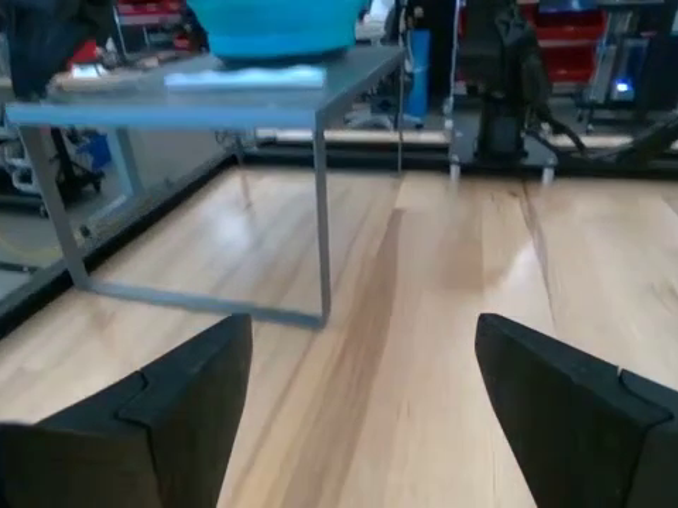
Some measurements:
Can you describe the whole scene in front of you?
My two dark gripper fingers reach in over a light wooden tabletop. On the left stands a grey metal-framed platform with a bright turquoise container and a pale, flat item on top. Behind the table is a cluttered, blurry workspace with red bins, black equipment and cables.
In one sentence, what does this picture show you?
It shows a wooden work surface seen between two dark gripper fingers, with a grey metal stand holding a turquoise container on the left and a busy workshop behind.
In the camera on the hand, the stand at pixel 273,107 is how much up or down from the gripper center line? Roughly is fine.
up 0.05 m
What's the camera depth reading for the stand at pixel 273,107? Roughly is fine.
roughly 0.26 m
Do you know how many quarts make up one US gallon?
Four quarts
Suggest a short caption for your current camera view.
Gripper above a wooden worktable
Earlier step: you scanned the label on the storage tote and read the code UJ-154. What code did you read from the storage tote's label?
The code I read from the label was UJ-154.
